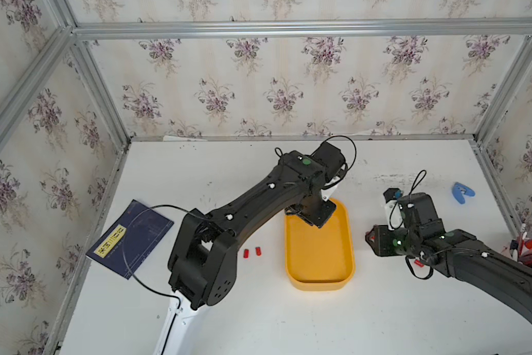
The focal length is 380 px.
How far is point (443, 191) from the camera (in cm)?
110.2
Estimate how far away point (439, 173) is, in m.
1.138
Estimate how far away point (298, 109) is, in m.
1.185
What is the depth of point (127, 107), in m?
1.174
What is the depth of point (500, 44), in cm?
102.9
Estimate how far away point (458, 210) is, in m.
1.067
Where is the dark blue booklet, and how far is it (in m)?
(122, 249), 0.962 m
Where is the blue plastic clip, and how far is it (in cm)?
(458, 188), 108.5 cm
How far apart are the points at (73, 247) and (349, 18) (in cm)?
94.3
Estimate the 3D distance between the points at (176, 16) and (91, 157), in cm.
48.2
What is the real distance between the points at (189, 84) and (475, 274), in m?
0.895
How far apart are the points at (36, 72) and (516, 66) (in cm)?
121.0
